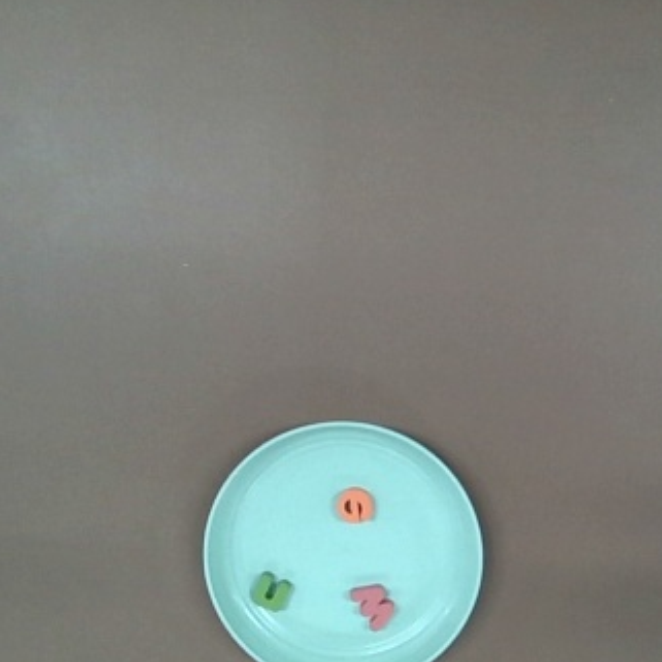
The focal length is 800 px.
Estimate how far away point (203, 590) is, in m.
0.599
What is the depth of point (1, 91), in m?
0.555
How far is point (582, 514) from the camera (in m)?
0.579
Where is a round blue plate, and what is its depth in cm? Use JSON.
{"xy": [277, 522], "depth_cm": 58.3}
